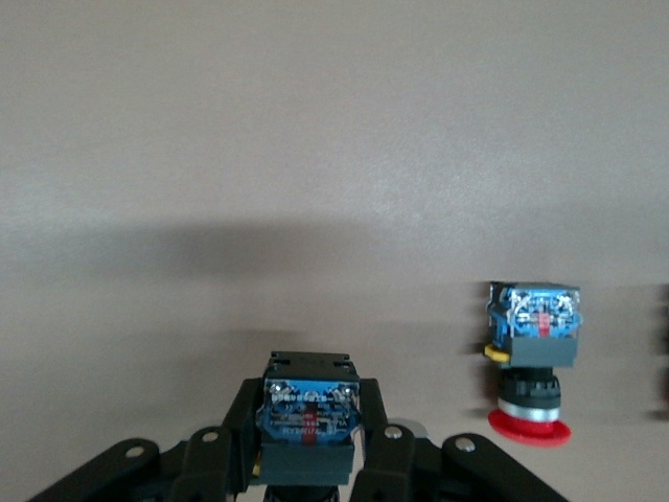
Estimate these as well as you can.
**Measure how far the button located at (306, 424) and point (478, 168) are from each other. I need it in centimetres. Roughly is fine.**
15 centimetres.

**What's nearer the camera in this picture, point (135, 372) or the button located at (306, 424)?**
The button located at (306, 424).

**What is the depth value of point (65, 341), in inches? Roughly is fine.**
9 inches.

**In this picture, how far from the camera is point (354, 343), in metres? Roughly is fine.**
0.22 metres.

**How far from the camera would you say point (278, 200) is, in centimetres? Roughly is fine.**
21 centimetres.

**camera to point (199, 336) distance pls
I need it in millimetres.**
220 millimetres.

